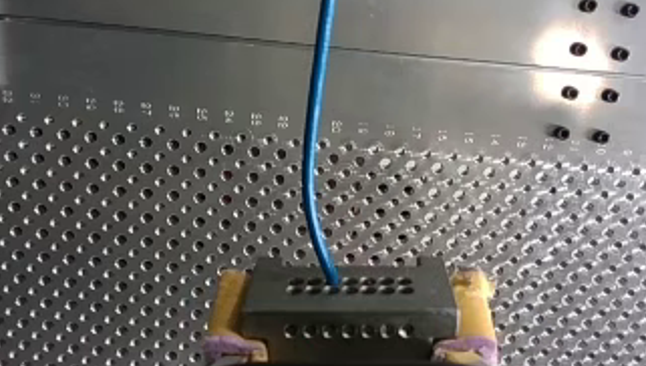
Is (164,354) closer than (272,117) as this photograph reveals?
No

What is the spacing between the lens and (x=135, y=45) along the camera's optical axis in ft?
1.460

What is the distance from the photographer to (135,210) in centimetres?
48.0

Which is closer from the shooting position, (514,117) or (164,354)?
(514,117)

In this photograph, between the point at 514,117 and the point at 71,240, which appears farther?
the point at 71,240

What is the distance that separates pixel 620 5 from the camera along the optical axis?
0.428 meters

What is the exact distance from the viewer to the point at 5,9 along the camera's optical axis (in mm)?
441

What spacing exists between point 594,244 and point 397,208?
0.534 feet

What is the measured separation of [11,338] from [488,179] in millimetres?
412

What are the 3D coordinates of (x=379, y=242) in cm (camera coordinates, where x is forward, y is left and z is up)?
(48.2, -4.5, -4.8)

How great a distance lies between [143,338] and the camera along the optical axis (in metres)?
0.511

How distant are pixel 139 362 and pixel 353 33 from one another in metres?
0.324

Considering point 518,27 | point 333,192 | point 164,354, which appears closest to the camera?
point 518,27

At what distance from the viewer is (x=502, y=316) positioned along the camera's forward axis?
19.60 inches

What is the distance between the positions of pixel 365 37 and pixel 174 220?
8.11 inches

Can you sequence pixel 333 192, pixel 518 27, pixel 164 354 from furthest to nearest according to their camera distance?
pixel 164 354
pixel 333 192
pixel 518 27

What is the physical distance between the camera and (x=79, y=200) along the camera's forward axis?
0.482 m

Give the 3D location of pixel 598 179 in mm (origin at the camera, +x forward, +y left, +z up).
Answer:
(465, -214, 2)

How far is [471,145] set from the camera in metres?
0.459

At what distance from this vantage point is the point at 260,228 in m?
0.481

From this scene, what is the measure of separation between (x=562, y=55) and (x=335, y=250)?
22.5 cm

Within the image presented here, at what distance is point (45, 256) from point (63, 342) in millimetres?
77

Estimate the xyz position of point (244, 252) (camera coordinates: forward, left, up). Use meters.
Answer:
(0.488, 0.063, -0.056)
